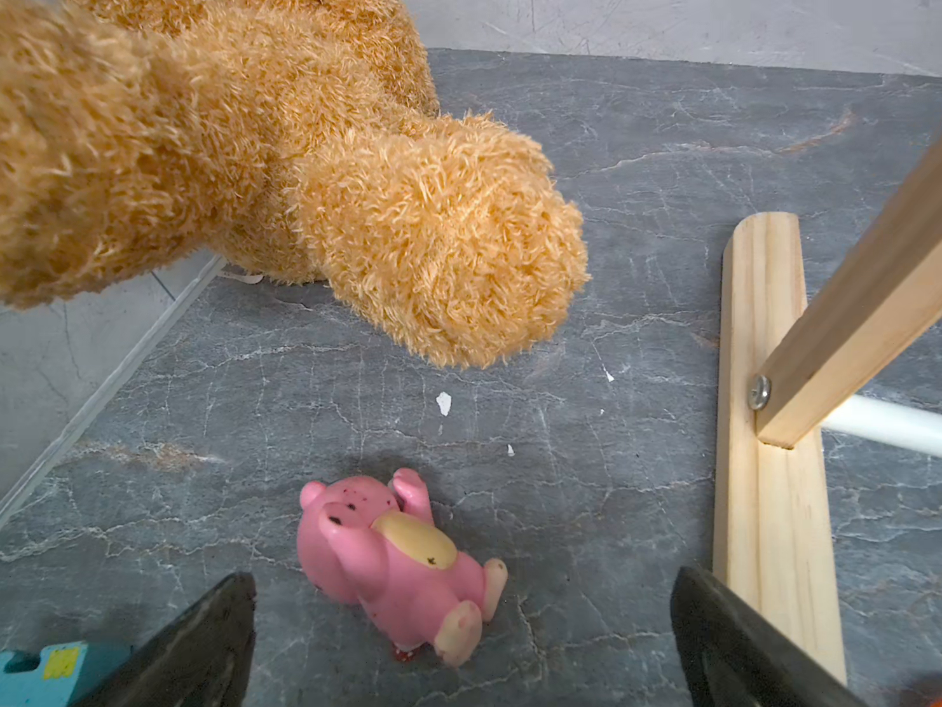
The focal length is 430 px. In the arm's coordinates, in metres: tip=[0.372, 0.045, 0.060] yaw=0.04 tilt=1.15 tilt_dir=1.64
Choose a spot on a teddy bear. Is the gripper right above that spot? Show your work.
Teddy bear: pixel (185, 133)
Where the gripper would land: (470, 623)
Gap right in the picture ~ -0.073 m
Gap up in the picture ~ 0.099 m
Picture right, in the arm's axes = (cos(yaw), sin(yaw)) = (cos(0.04), sin(0.04)) = (0.999, 0.040)
Picture up, in the arm's axes = (-sin(yaw), cos(yaw)) = (-0.040, 0.999)
Move = gap right * picture right + gap up * picture up = -0.073 * (0.999, 0.040) + 0.099 * (-0.040, 0.999) = (-0.077, 0.096) m
New position = tip + move = (0.372, 0.045) + (-0.077, 0.096) = (0.295, 0.141) m
Distance to move = sqrt((-0.077)**2 + 0.096**2) = 0.123 m
Lined up (within 0.02 m)? 0.123 >= 0.02, so no
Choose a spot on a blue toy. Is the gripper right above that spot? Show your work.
Blue toy: pixel (8, 688)
Where the gripper would land: (470, 623)
Gap right in the picture ~ -0.132 m
Gap up in the picture ~ -0.012 m
Picture right, in the arm's axes = (cos(yaw), sin(yaw)) = (cos(0.04), sin(0.04)) = (0.999, 0.040)
Picture up, in the arm's axes = (-sin(yaw), cos(yaw)) = (-0.040, 0.999)
Move = gap right * picture right + gap up * picture up = -0.132 * (0.999, 0.040) + (-0.012) * (-0.040, 0.999) = (-0.131, -0.017) m
New position = tip + move = (0.372, 0.045) + (-0.131, -0.017) = (0.241, 0.028) m
Distance to move = sqrt((-0.131)**2 + (-0.017)**2) = 0.132 m
Lined up (within 0.02 m)? 0.132 >= 0.02, so no
